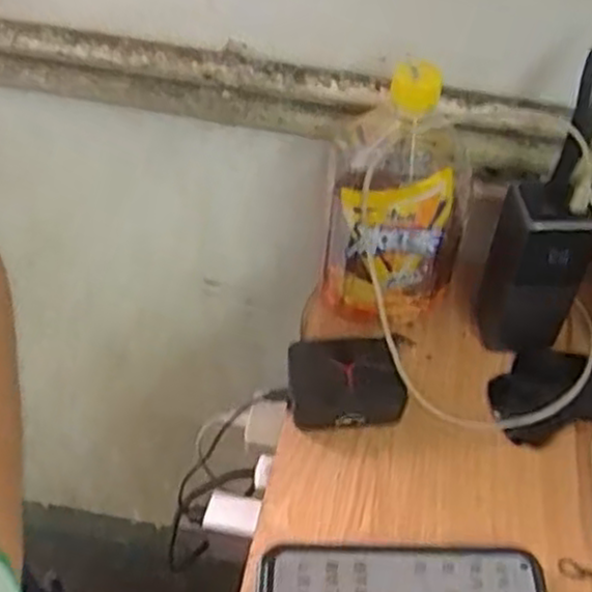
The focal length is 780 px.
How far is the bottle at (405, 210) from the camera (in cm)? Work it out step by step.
Endpoints: (421, 62), (395, 325)
Real size ~ 18.1 cm
Size in the image = sqrt((421 - 395)**2 + (325 - 62)**2) = 264 px
Depth = focal length * real size / size in the image = 780 * 18.1 / 264 = 53.5 cm
